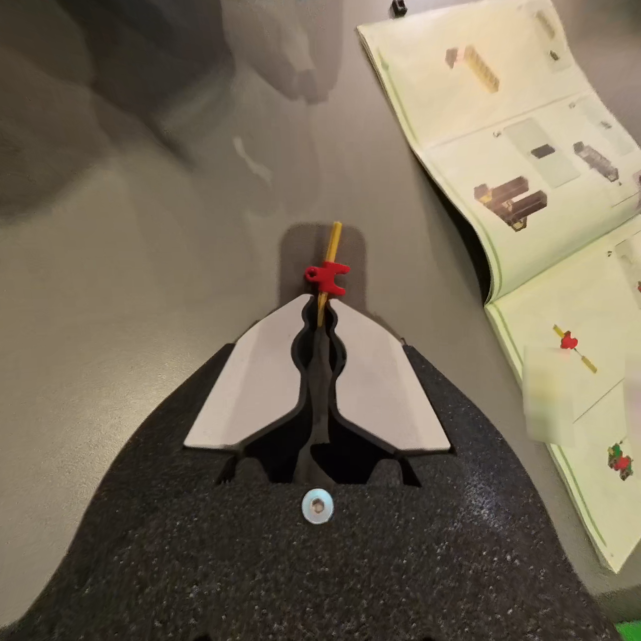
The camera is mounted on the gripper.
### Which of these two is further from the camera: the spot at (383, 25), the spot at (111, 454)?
The spot at (383, 25)

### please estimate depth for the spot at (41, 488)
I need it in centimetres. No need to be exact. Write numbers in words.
Eleven centimetres

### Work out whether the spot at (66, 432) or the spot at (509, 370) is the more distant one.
The spot at (509, 370)

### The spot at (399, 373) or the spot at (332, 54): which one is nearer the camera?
The spot at (399, 373)

